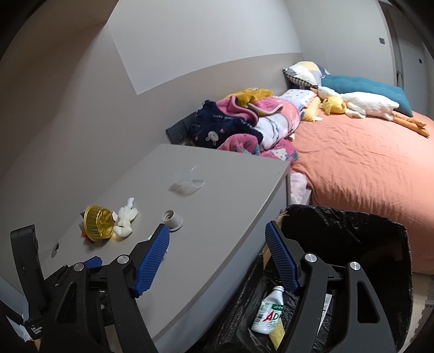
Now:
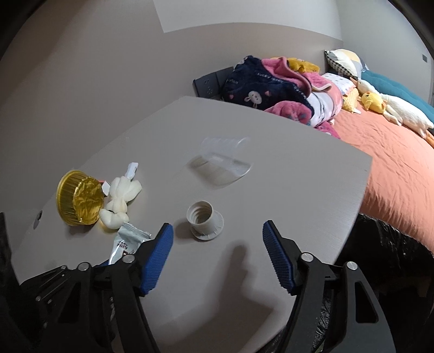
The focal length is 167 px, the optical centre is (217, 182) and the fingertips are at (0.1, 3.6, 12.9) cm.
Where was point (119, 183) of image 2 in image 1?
[124, 210]
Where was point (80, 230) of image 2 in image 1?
[98, 245]
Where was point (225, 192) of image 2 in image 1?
[187, 201]
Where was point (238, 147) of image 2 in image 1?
[192, 171]
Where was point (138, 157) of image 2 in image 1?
[134, 192]
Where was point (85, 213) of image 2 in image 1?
[103, 230]
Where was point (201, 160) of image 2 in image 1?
[176, 185]
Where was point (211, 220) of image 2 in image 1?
[174, 217]
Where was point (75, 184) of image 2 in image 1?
[96, 212]
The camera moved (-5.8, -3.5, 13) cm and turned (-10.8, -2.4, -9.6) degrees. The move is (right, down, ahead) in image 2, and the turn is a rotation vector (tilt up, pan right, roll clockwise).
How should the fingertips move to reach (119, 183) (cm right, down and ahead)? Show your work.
Match in image 1: (124, 210)
Lens distortion: too large to triangulate
Depth by eye ≈ 19.0 cm
Right of the camera ≈ -12.7 cm
Down from the camera ≈ 0.1 cm
From the fingertips = (right, down, depth) - fingertips = (-12.7, 0.1, 19.0) - (0.1, 3.6, 12.9) = (-12.8, -3.5, 6.1) cm
Between the fingers? no
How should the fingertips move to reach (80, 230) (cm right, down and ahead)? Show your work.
Match in image 1: (98, 245)
Lens distortion: large, but it mostly cancels out here
Without the rotation = (98, 245) rotated by (10.8, 2.4, 9.6) degrees = (107, 192)
Parallax in y = 192 - 230 = -38 px
Pixels from centre = 192 - 182 = 10 px
Depth = (focal length × move down - pixels from centre × move ahead) / parallax = (167 × (-3.5) - 10 × 13) / (-38) = (-584.5 - 130) / (-38) = -714.5 / (-38) = 18.8 cm
Right of the camera ≈ -21.6 cm
Down from the camera ≈ 7.5 cm
From the fingertips = (right, down, depth) - fingertips = (-21.6, 7.5, 18.8) - (0.1, 3.6, 12.9) = (-21.7, 3.9, 5.9) cm
Between the fingers? no
